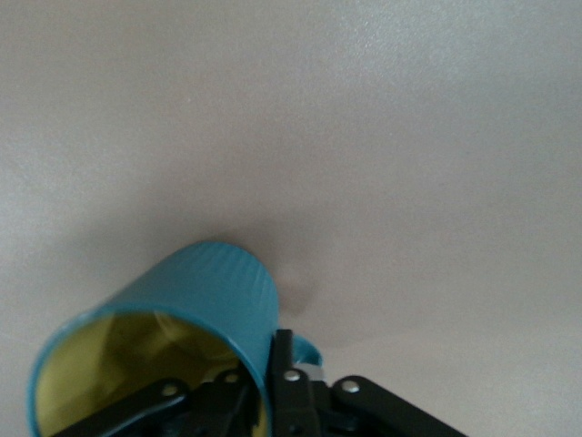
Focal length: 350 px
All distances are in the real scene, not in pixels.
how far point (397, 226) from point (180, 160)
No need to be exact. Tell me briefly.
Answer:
About 5 in.
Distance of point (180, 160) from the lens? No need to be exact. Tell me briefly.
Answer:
7 in from the camera.
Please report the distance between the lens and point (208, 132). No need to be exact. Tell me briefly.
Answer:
About 7 in.
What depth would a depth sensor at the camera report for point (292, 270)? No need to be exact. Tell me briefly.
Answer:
Approximately 8 in.
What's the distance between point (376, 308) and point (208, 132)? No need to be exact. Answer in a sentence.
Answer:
It's about 5 in.
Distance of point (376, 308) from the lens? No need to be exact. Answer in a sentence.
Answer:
It's about 8 in away.
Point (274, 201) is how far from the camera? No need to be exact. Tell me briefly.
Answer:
Roughly 8 in from the viewpoint.
